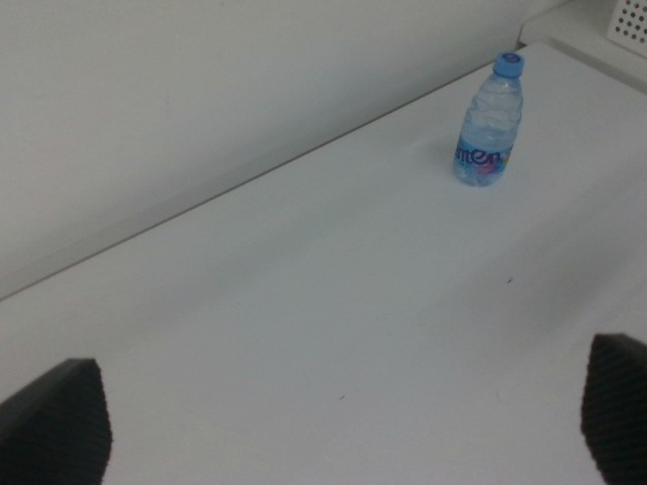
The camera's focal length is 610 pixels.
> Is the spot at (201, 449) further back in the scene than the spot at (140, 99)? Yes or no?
No.
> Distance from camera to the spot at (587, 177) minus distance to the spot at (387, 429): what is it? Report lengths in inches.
The spot at (587, 177) sits deeper in the scene than the spot at (387, 429), by 8.0 inches.
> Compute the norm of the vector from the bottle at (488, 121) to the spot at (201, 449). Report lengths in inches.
The straight-line distance between the bottle at (488, 121) and the spot at (201, 449) is 18.0 inches.
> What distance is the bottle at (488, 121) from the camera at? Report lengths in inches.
The bottle at (488, 121) is at a depth of 27.1 inches.
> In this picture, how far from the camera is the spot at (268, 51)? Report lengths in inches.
The camera sees the spot at (268, 51) at a depth of 28.1 inches.
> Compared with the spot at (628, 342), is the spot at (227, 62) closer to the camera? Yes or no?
No.
